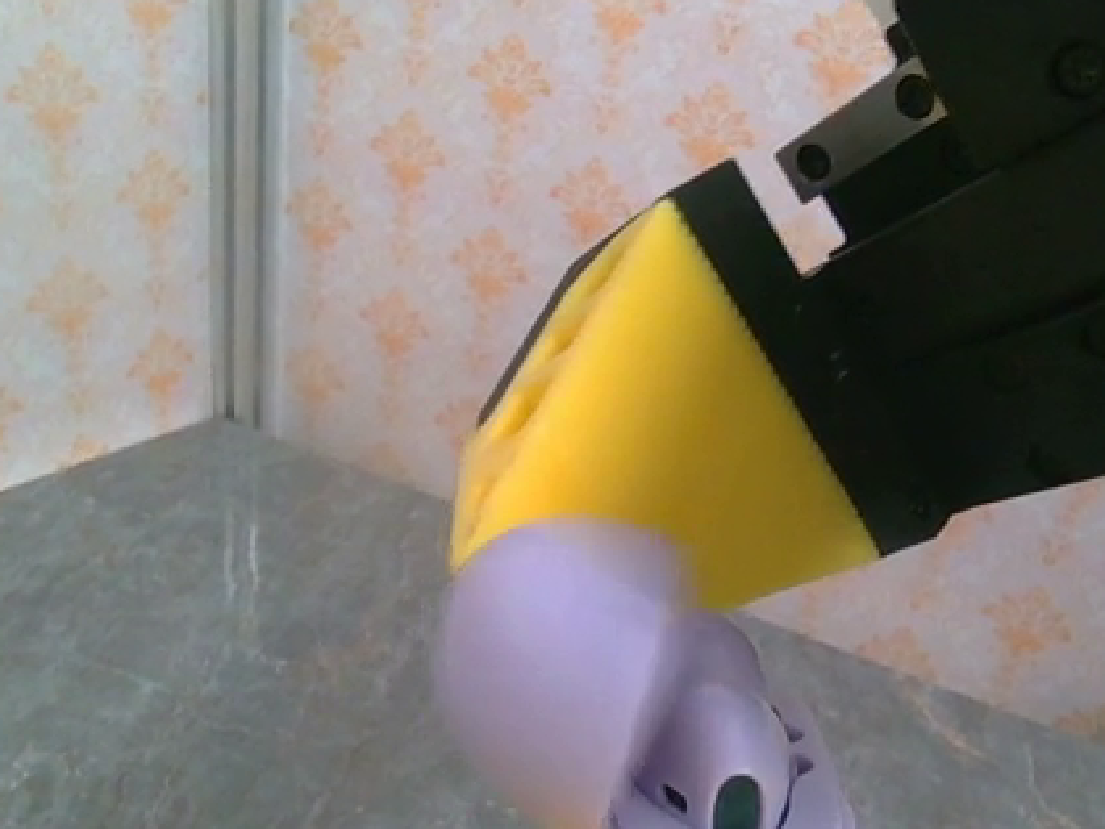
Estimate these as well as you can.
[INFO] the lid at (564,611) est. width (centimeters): 1.9
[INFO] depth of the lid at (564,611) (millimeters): 78
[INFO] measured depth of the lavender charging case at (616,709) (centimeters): 7.5
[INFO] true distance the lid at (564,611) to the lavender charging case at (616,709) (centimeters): 0.9
